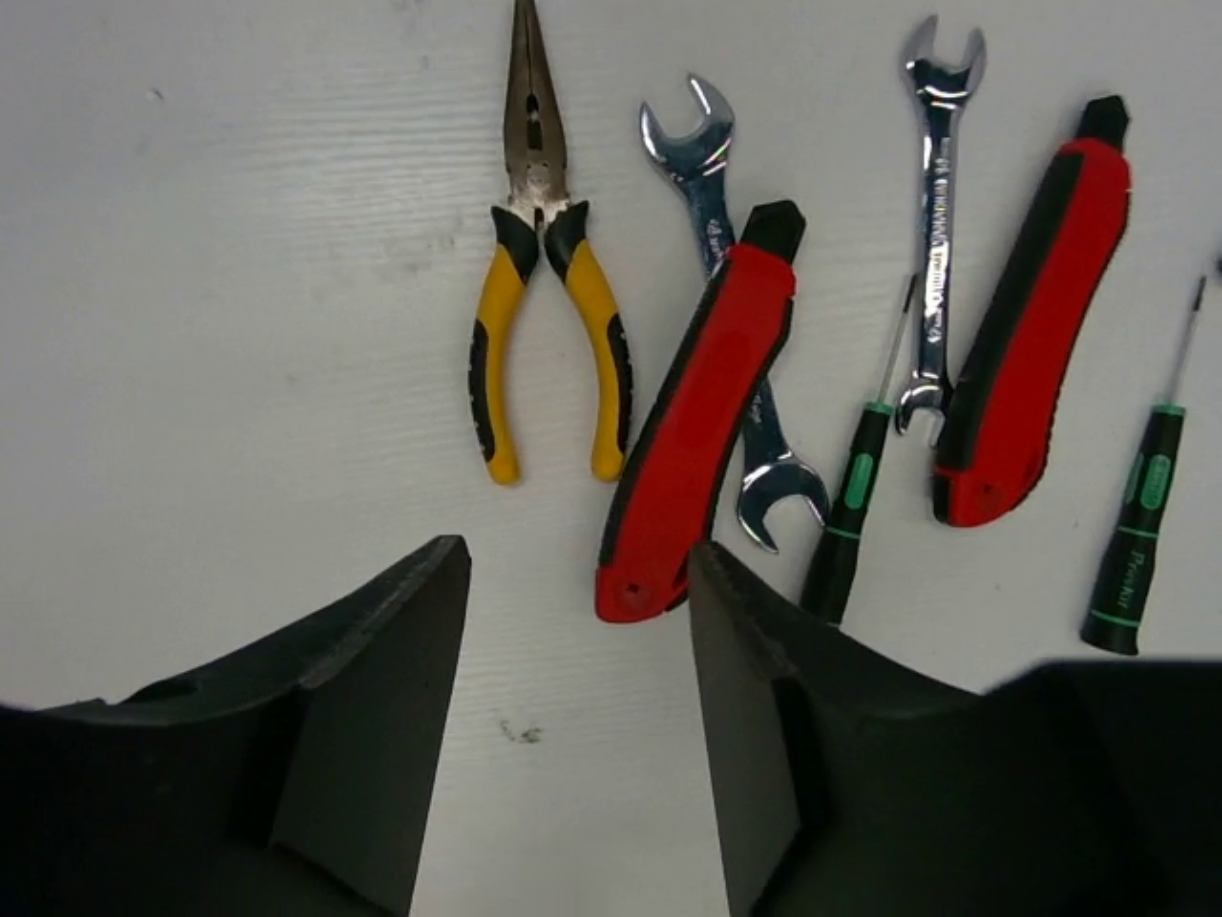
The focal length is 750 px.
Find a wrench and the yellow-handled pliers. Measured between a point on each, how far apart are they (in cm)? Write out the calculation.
Wrench: at (944, 86), depth ≈ 25.9 cm
Yellow-handled pliers: at (537, 157), depth ≈ 24.8 cm
Difference across the image ≈ 14.5 cm
Depth difference = 25.9 − 24.8 = 1.1 cm
Straight-line distance = √(difference across the image² + depth difference²) = √(14.5² + 1.1²) = 14.5 cm
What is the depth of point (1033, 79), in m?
0.262
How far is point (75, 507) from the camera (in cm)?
27.1
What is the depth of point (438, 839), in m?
0.300
